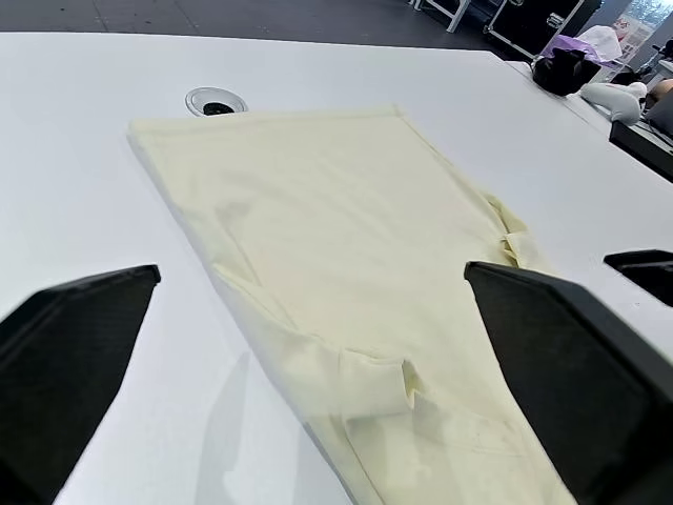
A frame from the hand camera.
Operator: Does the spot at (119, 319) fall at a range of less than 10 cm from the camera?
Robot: yes
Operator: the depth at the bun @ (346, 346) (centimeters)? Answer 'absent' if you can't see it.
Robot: absent
